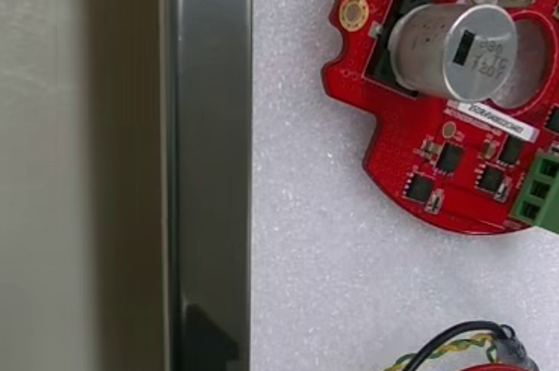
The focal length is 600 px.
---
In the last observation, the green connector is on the right.
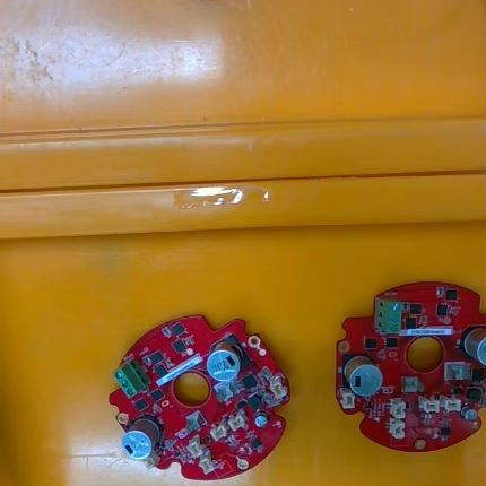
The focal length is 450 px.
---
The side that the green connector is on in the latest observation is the left.
